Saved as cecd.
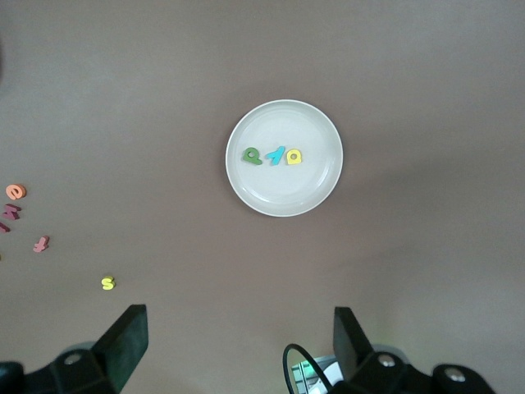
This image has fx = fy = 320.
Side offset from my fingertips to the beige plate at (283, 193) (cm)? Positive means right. 4.8
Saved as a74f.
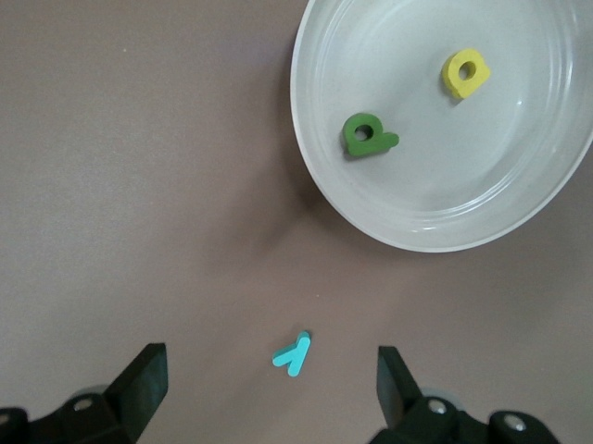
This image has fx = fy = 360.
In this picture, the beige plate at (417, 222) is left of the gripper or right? right
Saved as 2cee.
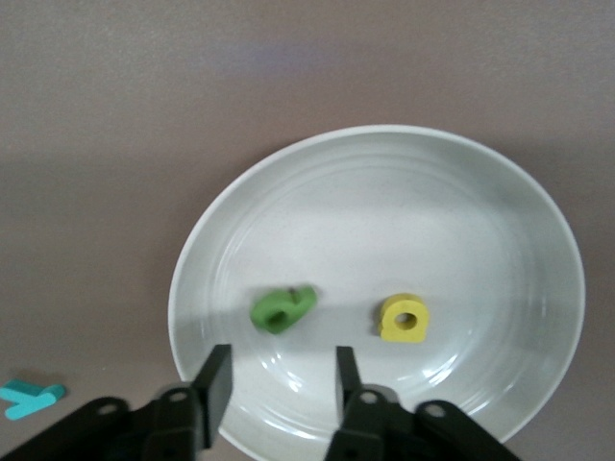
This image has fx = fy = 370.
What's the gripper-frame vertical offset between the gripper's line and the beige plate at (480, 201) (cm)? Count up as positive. 7.2
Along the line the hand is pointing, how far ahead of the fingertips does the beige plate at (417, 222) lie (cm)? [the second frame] 8.3
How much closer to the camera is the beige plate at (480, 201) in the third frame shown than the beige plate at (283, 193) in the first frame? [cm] 39.7
